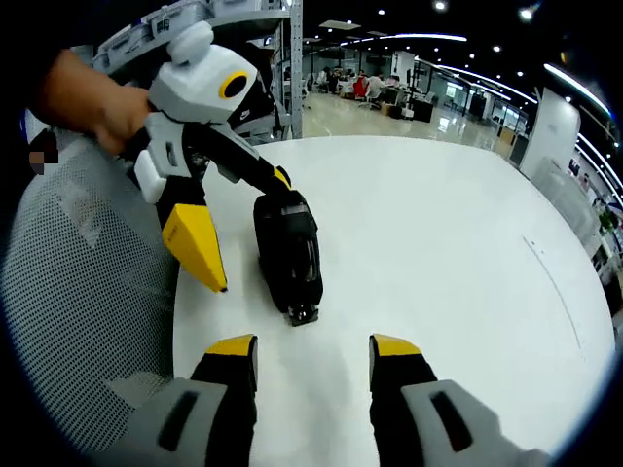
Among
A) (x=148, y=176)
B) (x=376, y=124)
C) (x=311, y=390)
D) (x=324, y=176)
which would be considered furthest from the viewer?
(x=376, y=124)

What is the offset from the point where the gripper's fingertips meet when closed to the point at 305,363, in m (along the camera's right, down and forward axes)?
(-0.012, 0.040, 0.024)

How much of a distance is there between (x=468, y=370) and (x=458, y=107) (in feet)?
20.603

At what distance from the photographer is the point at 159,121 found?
0.286 ft

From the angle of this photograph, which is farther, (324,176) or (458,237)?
(324,176)

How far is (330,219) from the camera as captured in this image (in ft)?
0.881

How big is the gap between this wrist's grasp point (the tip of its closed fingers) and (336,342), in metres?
0.047

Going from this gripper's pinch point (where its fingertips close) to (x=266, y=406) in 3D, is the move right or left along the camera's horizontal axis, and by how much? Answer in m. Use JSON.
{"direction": "left", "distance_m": 0.043}

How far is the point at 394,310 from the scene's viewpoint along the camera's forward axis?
181 mm

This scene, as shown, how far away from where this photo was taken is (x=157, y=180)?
0.075m

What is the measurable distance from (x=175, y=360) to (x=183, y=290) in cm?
8.1

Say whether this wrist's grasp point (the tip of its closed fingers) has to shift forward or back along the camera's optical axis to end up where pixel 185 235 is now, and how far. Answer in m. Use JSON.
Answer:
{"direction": "back", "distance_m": 0.044}

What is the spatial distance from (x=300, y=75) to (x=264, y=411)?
1035mm

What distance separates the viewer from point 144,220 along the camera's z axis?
18.8cm

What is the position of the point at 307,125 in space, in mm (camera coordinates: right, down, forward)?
(-118, -1864, 2924)

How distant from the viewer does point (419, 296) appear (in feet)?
0.624

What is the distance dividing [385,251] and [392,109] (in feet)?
14.724

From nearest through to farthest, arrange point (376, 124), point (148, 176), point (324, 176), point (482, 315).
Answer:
point (148, 176), point (482, 315), point (324, 176), point (376, 124)

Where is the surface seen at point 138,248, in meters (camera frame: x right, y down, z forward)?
(-0.206, 0.009, 0.176)

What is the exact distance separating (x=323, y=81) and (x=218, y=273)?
21.218 ft

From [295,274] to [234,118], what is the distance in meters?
0.914

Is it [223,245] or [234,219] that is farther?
[234,219]

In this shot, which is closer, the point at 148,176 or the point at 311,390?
the point at 148,176

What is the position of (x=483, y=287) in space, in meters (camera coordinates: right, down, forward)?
(0.214, 0.059, 0.191)

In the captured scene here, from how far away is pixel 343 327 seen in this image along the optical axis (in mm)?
172

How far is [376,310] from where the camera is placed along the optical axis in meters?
0.182

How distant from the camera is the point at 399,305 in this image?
18.5 cm
